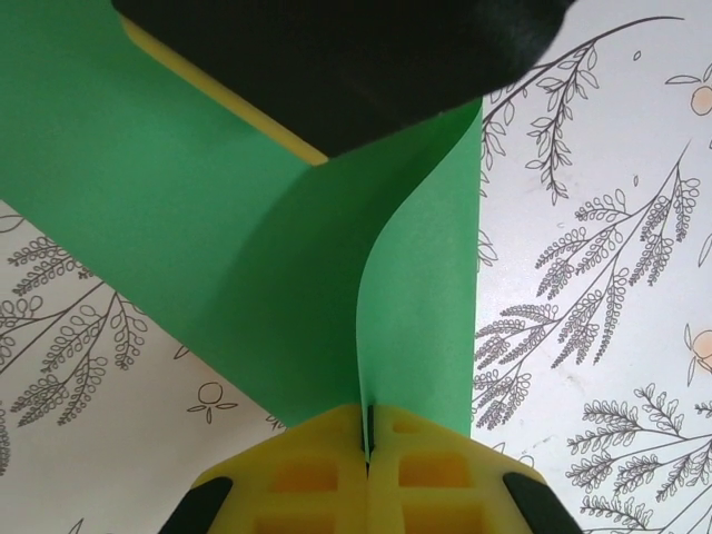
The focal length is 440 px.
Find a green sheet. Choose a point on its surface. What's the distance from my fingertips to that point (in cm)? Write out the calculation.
Where the fingertips would meet: at (368, 426), depth ≈ 9.4 cm
Green sheet: at (238, 244), depth ≈ 10.1 cm
Forward = object depth - fingertip depth = 10.1 - 9.4 = 0.7 cm
Right of the fingertips ≈ -3.0 cm
Down from the fingertips ≈ -4.0 cm
Distance = √(forward² + right² + down²) = √(0.7² + (-3.0)² + (-4.0)²) = 5.0 cm
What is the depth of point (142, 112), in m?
0.094
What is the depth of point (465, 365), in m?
0.113
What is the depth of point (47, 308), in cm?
9.6
